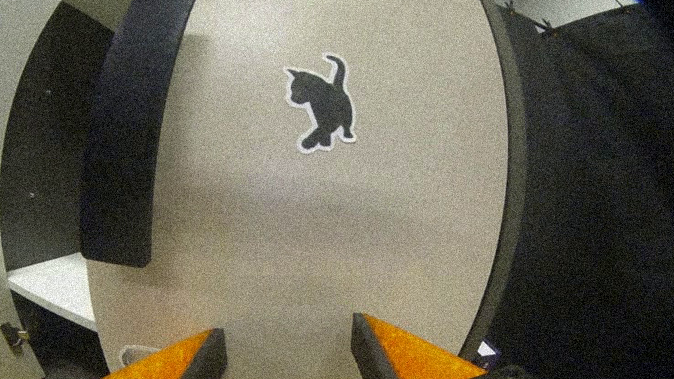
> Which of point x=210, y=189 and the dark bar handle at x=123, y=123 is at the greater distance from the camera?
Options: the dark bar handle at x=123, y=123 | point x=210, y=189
point x=210, y=189
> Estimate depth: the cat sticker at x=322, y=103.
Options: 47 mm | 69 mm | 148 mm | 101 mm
148 mm
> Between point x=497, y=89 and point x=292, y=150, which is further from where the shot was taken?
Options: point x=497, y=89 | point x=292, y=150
point x=497, y=89
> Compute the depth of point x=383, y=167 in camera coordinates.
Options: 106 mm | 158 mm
158 mm
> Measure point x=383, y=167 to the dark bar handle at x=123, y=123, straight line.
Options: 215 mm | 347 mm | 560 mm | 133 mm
133 mm
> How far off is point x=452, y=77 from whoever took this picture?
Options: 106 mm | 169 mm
169 mm
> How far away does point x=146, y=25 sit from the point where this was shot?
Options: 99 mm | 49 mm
99 mm
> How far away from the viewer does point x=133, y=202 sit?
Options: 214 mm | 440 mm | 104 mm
104 mm
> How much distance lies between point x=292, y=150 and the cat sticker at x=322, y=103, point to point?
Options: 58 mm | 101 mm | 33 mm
33 mm
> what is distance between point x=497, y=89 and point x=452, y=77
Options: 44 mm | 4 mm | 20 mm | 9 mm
44 mm
